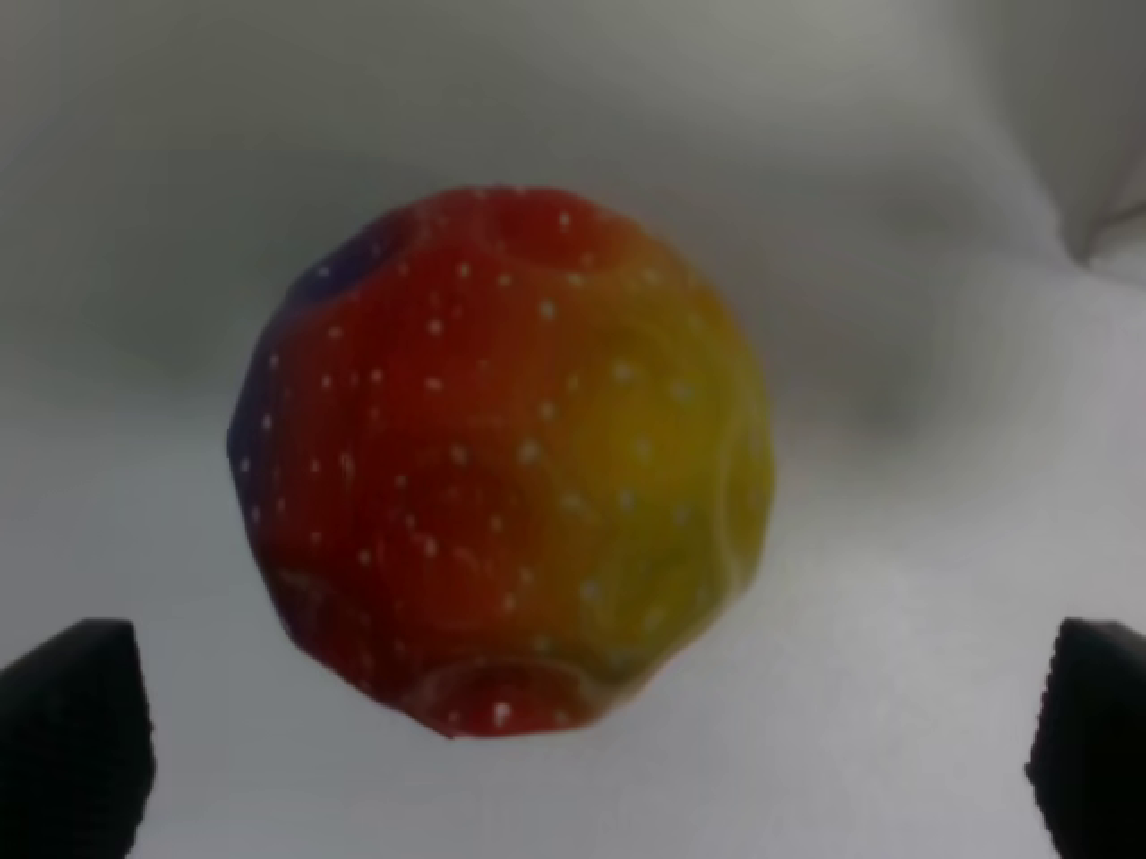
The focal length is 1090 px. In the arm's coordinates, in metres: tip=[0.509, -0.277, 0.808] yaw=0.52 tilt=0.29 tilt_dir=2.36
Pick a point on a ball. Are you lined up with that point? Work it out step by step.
Ball: pixel (500, 457)
Where the gripper would land: (599, 702)
Error right in the image ≈ -0.009 m
Error up in the image ≈ 0.028 m
Image right, in the arm's axes = (cos(yaw), sin(yaw)) = (cos(0.52), sin(0.52)) = (0.868, 0.497)
Image up, in the arm's axes = (-sin(yaw), cos(yaw)) = (-0.497, 0.868)
Move = error right · image right + error up · image up = -0.009 · (0.868, 0.497) + 0.028 · (-0.497, 0.868) = (-0.022, 0.020) m
Goal = tip + move = (0.509, -0.277) + (-0.022, 0.020) = (0.487, -0.257) m
Distance to move = √((-0.022)² + 0.020²) = 0.030 m
Lined up (within 0.02 m)? 0.030 ≥ 0.02, so no
